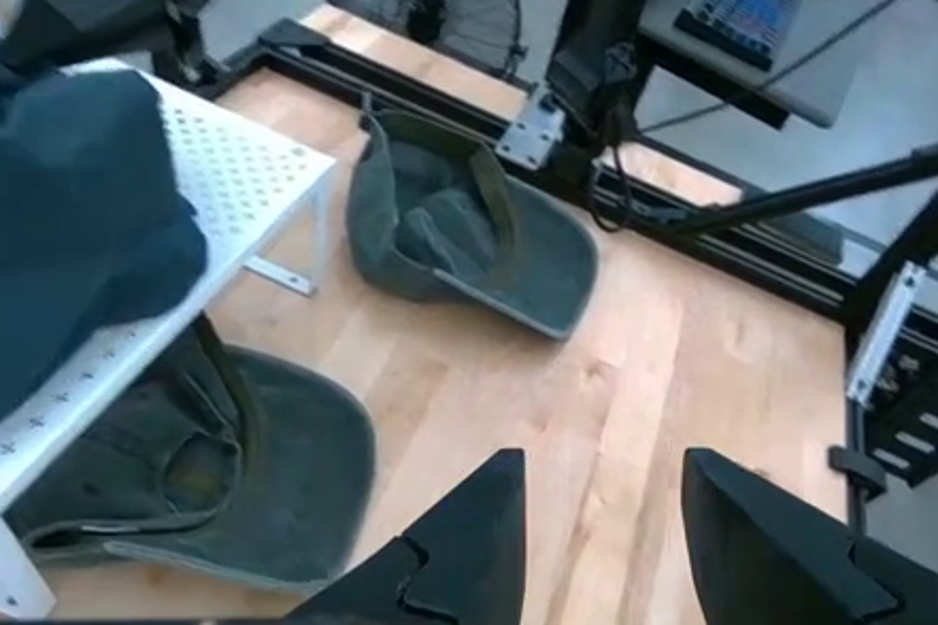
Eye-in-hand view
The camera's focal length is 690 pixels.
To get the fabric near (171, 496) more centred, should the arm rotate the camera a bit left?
Yes

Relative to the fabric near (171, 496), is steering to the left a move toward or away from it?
Toward

